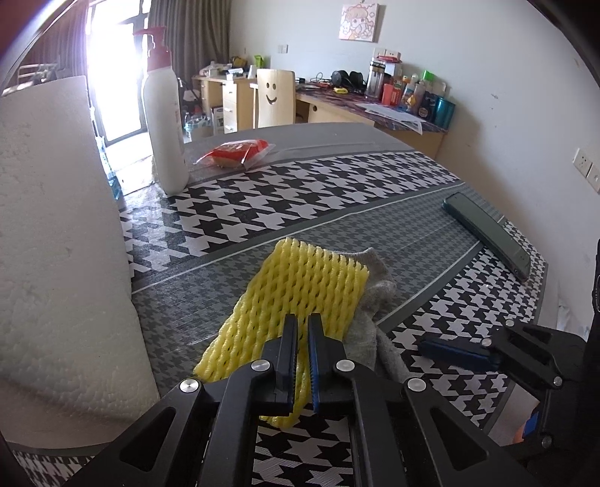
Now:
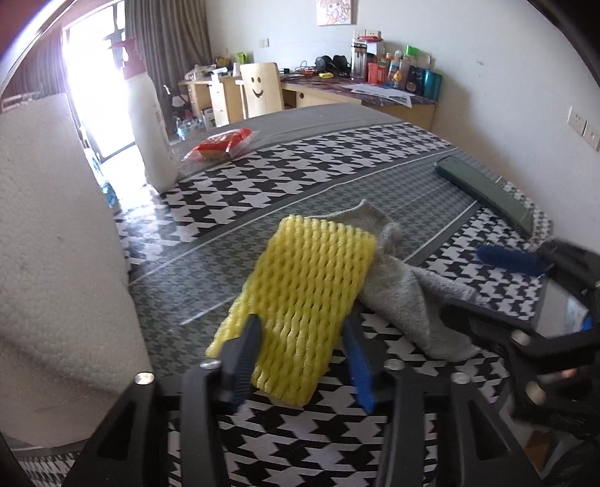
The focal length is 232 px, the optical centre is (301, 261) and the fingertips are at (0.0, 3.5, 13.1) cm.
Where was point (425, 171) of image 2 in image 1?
[434, 206]
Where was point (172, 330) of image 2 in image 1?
[179, 349]
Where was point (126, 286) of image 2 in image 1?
[129, 295]
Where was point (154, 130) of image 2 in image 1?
[171, 129]
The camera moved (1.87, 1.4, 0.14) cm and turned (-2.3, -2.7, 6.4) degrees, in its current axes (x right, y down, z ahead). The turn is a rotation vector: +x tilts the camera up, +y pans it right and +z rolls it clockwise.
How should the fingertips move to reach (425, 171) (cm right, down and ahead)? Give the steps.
Match in image 1: (434, 206)
Lens distortion: too large to triangulate
Estimated depth ≈ 25.4 cm
Right of the camera ≈ 16.1 cm
Down from the camera ≈ -11.8 cm
Offset = (right, down, depth) - fingertips = (16.1, -11.8, 25.4) - (0.0, 3.5, 13.1) = (16.1, -15.3, 12.3) cm
Would the fingertips close on that exact spot? no
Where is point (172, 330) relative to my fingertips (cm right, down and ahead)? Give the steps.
Match in image 1: (179, 349)
Lens distortion: too large to triangulate
Estimated depth ≈ 12.8 cm
Right of the camera ≈ -8.4 cm
Down from the camera ≈ 4.5 cm
Offset = (right, down, depth) - fingertips = (-8.4, 4.5, 12.8) - (0.0, 3.5, 13.1) = (-8.4, 1.0, -0.3) cm
Would the fingertips close on that exact spot? no
